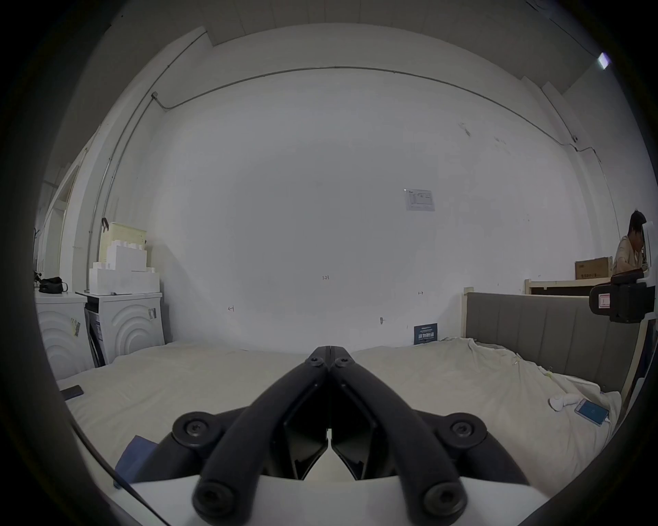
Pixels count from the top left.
Question: Which one is closer to the lens, the spot at pixel x=229, y=218 or the spot at pixel x=419, y=357, in this image? Format: JSON
Answer: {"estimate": "spot at pixel x=419, y=357"}

Question: What is the true 3D distance from the spot at pixel x=419, y=357 to the spot at pixel x=369, y=224? Give it in feet. Round it. Format: JSON
Answer: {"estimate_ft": 3}

Question: How far away from the viewer does the spot at pixel x=375, y=179 sit? Give it in feet. Round it. Format: JSON
Answer: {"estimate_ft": 4}

Question: Would you say the spot at pixel x=445, y=235 lies more than 6 feet from where the camera is? Format: JSON
Answer: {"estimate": false}

Question: Looking at this photo, what's the depth of the spot at pixel x=369, y=224? Give it in feet. Round it. Format: JSON
Answer: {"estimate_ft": 4}

Question: distance from camera to the spot at pixel x=384, y=256? Give it in feet. Round it. Format: JSON
Answer: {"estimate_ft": 4}

Question: Could you estimate how far the spot at pixel x=400, y=199 is from the camera? Give it in feet. Round it. Format: JSON
Answer: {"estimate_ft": 4}

Question: need distance the spot at pixel x=229, y=218 to the spot at pixel x=445, y=235
Give it in feet. Round it. Format: JSON
Answer: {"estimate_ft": 5}

